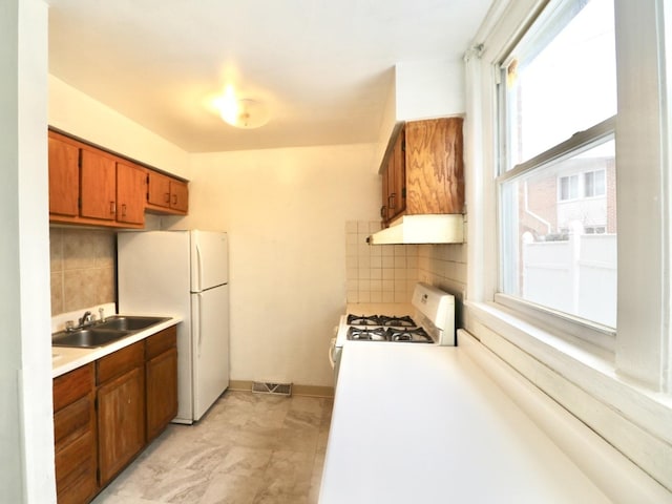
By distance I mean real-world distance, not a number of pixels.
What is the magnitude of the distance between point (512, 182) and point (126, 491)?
9.07 feet

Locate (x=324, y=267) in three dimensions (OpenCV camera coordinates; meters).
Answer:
(-0.11, 0.15, 2.87)

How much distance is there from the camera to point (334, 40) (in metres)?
1.38

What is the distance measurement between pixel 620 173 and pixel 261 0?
1368 millimetres

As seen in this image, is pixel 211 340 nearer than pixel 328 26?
No

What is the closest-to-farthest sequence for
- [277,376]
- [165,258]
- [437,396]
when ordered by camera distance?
[437,396] → [165,258] → [277,376]

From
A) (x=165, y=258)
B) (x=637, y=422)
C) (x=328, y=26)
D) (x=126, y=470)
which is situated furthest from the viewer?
(x=165, y=258)

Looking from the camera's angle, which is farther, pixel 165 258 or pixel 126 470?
pixel 165 258

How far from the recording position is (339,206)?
2.85 meters

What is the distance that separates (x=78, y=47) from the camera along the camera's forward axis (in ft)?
4.58

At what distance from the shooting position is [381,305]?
280 centimetres

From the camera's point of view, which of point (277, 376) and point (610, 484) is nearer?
point (610, 484)

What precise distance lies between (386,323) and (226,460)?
146 centimetres

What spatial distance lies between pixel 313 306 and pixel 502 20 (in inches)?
95.9

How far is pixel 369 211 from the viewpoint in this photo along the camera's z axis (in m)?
2.83

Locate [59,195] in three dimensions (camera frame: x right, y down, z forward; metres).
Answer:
(-1.61, -0.33, 1.66)

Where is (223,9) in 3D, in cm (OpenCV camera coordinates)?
(-47, -101, 120)

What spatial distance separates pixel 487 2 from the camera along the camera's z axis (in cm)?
118

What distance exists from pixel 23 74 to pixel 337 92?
1.47 m

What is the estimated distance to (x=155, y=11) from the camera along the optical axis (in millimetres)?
1199

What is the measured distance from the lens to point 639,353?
640 millimetres

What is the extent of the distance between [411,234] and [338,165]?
1536 millimetres

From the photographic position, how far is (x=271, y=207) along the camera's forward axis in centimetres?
290
